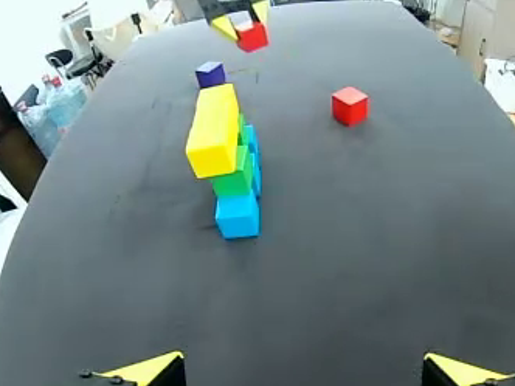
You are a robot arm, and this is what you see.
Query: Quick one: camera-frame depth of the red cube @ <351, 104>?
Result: ~33.5 centimeters
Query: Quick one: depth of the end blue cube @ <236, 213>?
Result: ~26.1 centimeters
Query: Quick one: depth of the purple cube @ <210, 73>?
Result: ~41.4 centimeters
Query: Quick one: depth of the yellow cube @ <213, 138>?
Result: ~22.7 centimeters
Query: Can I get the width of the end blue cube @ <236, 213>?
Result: ~3.5 centimeters
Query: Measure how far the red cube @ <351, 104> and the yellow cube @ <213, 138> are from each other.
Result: ~17.7 centimeters
